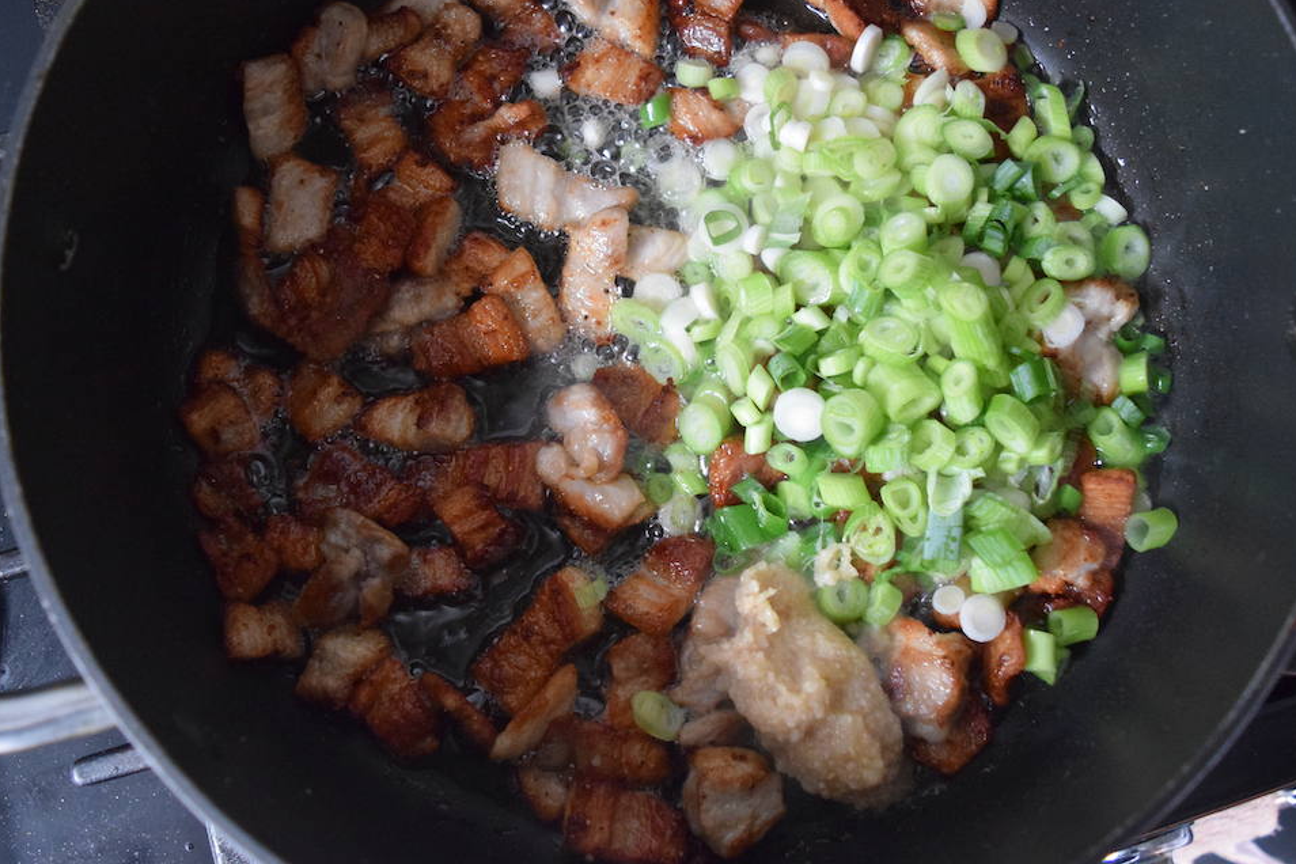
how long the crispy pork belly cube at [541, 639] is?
I'd put the crispy pork belly cube at [541, 639] at 36 mm.
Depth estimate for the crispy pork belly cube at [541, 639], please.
That's 296 mm.
